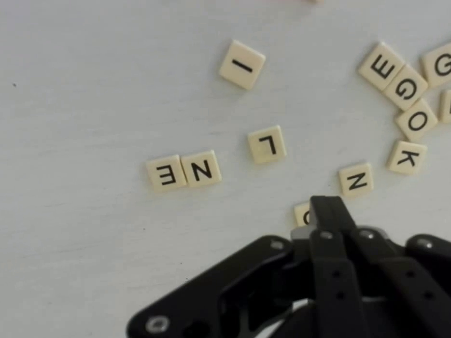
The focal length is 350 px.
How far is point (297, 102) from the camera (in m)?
0.190
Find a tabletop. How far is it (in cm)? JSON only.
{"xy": [89, 270], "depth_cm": 22.0}
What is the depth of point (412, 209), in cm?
22.9
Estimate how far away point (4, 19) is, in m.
0.159
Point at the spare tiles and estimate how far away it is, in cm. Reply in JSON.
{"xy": [417, 120], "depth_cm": 20.0}
